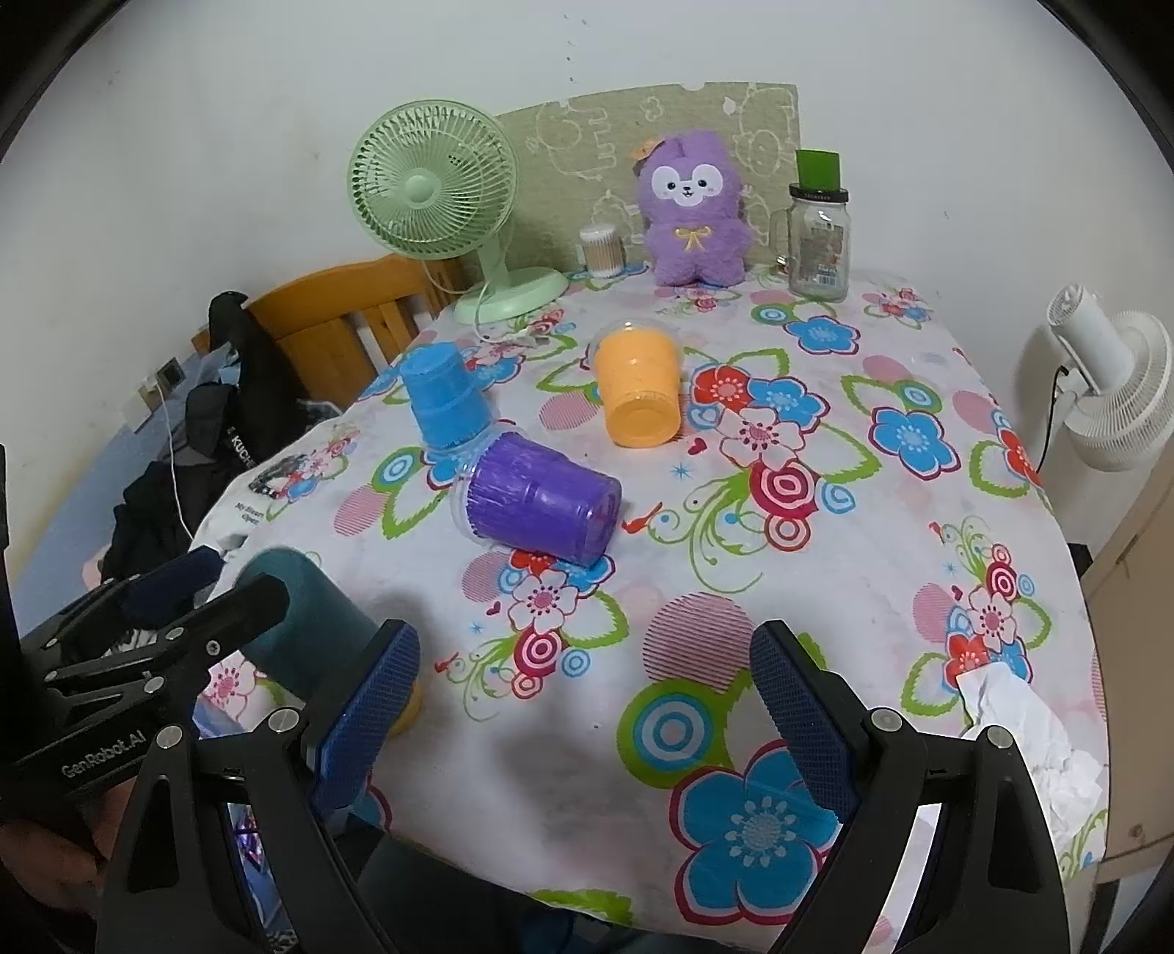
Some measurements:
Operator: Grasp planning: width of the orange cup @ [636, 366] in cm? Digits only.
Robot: 5.9
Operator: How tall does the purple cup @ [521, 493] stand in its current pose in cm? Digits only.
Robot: 6.8
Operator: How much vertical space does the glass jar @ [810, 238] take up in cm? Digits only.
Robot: 13.2
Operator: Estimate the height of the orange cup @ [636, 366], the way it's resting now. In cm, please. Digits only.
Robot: 6.7
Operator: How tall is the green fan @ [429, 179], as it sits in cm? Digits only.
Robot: 29.0
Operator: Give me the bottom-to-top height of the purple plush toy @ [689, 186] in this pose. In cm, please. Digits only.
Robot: 18.9
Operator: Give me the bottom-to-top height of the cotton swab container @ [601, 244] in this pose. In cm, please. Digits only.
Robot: 7.2
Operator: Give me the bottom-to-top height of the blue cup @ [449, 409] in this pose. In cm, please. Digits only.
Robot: 7.9
